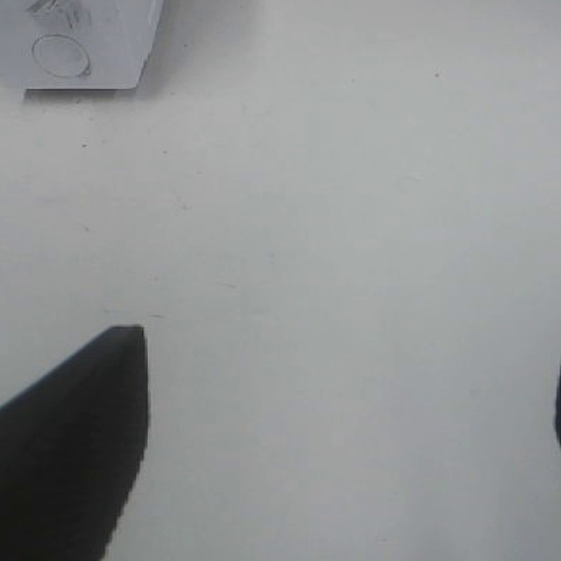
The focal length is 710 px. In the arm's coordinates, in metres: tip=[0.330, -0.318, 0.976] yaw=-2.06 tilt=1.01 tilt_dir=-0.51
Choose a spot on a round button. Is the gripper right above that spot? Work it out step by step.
Round button: pixel (59, 55)
Where the gripper would land: below the image
Error right in the image ≈ -0.185 m
Error up in the image ≈ 0.322 m
Image right, in the arm's axes = (cos(yaw), sin(yaw)) = (cos(-2.06), sin(-2.06)) = (-0.470, -0.883)
Image up, in the arm's axes = (-sin(yaw), cos(yaw)) = (0.883, -0.470)
Move = error right × image right + error up × image up = -0.185 × (-0.470, -0.883) + 0.322 × (0.883, -0.470) = (0.371, 0.012) m
New position = tip + move = (0.330, -0.318) + (0.371, 0.012) = (0.701, -0.306) m
Length of the move = √(0.371² + 0.012²) = 0.371 m
Lined up (within 0.02 m)? 0.371 ≥ 0.02, so no
